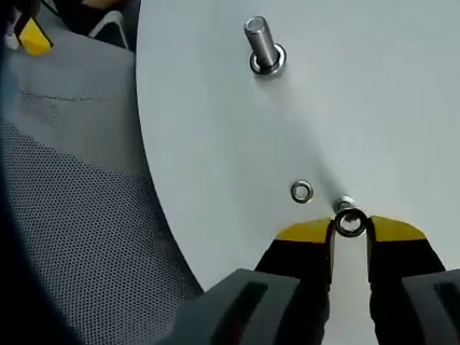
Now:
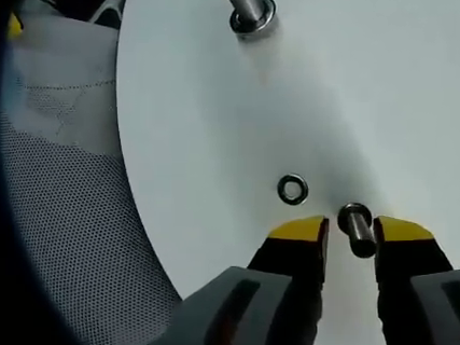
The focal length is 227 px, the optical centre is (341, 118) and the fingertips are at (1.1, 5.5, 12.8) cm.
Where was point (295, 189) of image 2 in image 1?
[304, 191]
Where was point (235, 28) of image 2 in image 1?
[254, 69]
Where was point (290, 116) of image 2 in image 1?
[299, 138]
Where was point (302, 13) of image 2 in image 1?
[305, 47]
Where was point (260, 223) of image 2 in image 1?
[272, 220]
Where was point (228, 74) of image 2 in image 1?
[248, 105]
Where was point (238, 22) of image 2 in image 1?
[257, 65]
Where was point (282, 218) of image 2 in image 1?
[291, 218]
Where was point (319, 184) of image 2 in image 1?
[321, 188]
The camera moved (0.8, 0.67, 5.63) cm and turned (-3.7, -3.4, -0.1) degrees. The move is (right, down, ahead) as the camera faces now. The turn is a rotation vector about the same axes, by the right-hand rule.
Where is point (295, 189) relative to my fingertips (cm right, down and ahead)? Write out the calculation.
In image 1: (304, 191)
Lens distortion: small
With the camera's turn undone = (304, 191) rotated by (3.7, 3.4, 0.1) degrees = (318, 175)
Disparity in x = 318 - 295 = 23 px
Pixels from centre = 318 - 341 = -23 px
Depth = (focal length * move right - pixels from centre * move ahead) / disparity = (227 * 0.8 - (-23) * 5.63) / 23 = (181.6 - (-129.49)) / 23 = 311.09 / 23 = 13.5 cm
Right of the camera ~ -2.8 cm
Down from the camera ~ 4.4 cm
Offset = (right, down, depth) - fingertips = (-2.8, 4.4, 13.5) - (1.1, 5.5, 12.8) = (-3.9, -1.1, 0.7) cm
Between the fingers? maybe
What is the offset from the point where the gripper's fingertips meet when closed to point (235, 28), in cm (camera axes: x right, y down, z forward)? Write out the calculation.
In image 1: (254, 69)
Lens distortion: too large to triangulate
Depth by eye ~ 14.4 cm
Right of the camera ~ -7.7 cm
Down from the camera ~ -6.6 cm
Offset = (right, down, depth) - fingertips = (-7.7, -6.6, 14.4) - (1.1, 5.5, 12.8) = (-8.8, -12.1, 1.6) cm
Between the fingers? no
